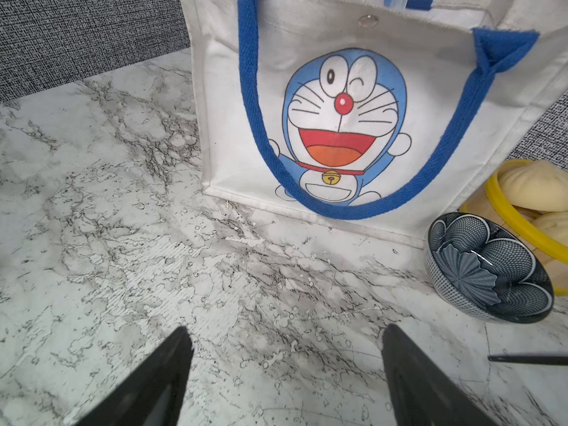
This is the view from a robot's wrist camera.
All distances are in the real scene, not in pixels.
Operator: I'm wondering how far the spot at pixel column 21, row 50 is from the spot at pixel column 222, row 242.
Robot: Around 549 millimetres.
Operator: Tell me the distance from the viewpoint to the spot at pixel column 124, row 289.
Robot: Maybe 250 millimetres.
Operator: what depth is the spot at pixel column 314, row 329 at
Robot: 244 millimetres, roughly.
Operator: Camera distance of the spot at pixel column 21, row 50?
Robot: Around 445 millimetres.
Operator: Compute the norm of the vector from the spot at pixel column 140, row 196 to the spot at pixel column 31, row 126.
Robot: 248 millimetres
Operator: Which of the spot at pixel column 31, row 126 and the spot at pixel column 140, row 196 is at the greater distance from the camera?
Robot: That would be the spot at pixel column 31, row 126.
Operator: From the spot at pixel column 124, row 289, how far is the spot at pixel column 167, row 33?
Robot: I get 658 millimetres.
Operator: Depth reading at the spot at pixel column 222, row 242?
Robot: Roughly 292 millimetres from the viewpoint.
